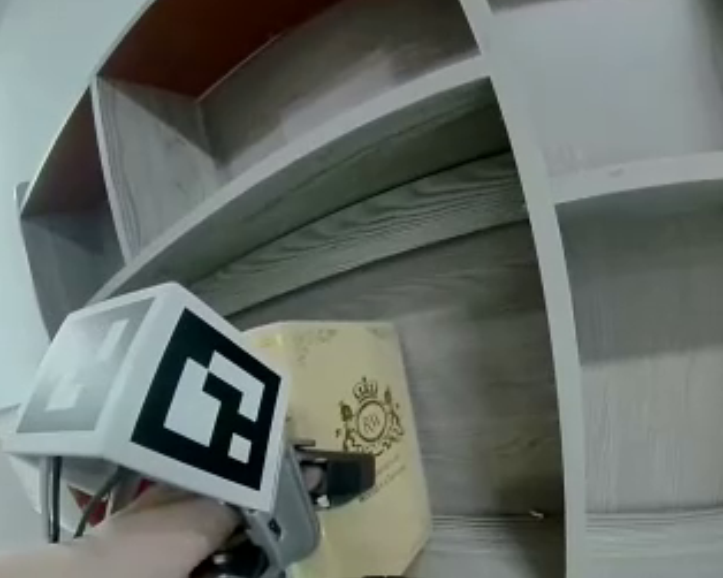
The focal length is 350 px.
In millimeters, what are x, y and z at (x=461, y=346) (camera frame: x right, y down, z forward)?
(84, 46, 284)

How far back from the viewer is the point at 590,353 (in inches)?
9.20

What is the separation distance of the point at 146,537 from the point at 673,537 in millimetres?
350

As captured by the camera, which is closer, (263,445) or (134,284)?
(263,445)

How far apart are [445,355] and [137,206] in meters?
0.299

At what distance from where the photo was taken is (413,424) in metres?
0.292

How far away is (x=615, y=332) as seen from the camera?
22.5cm

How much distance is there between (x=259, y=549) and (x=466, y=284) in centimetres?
23.8

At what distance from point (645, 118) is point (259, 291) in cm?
36.3

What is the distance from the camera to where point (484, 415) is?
0.908ft

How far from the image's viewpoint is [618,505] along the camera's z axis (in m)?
0.215

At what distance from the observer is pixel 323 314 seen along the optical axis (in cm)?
35.1

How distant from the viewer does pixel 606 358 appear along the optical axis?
8.97 inches

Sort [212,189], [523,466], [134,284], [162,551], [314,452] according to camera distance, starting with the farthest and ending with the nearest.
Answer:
[212,189], [134,284], [523,466], [314,452], [162,551]

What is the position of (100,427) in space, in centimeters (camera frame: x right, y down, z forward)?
(-7.5, 3.3, 8.2)

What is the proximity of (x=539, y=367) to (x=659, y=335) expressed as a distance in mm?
97

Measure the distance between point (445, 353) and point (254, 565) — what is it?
0.225 meters

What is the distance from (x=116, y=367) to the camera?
9.7 cm

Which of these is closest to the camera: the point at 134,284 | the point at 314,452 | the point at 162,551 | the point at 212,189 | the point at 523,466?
the point at 162,551

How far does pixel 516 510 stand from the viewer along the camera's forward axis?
10.23 inches

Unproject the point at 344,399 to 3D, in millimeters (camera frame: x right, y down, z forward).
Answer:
(-13, 74, 228)

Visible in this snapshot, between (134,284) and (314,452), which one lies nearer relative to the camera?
(314,452)

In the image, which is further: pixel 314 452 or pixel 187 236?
pixel 187 236
